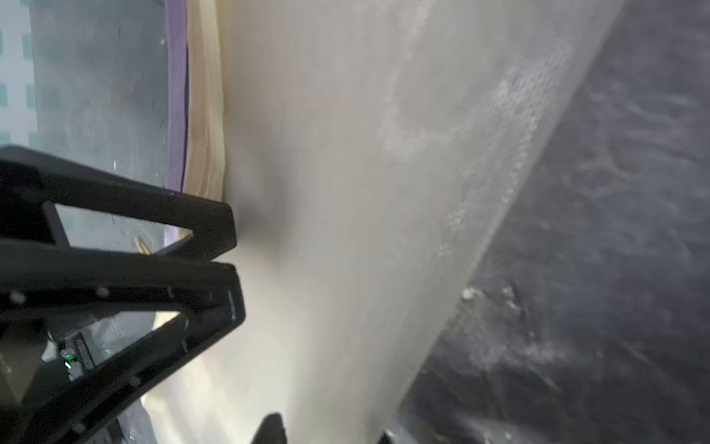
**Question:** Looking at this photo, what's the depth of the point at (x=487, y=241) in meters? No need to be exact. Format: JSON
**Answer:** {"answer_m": 0.08}

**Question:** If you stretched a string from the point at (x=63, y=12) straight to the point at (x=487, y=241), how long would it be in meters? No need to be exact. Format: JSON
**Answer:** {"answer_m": 0.39}

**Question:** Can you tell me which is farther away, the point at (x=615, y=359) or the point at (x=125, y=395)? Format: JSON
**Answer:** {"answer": "point at (x=125, y=395)"}

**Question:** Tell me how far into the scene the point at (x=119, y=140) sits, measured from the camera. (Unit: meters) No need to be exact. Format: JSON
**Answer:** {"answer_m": 0.24}

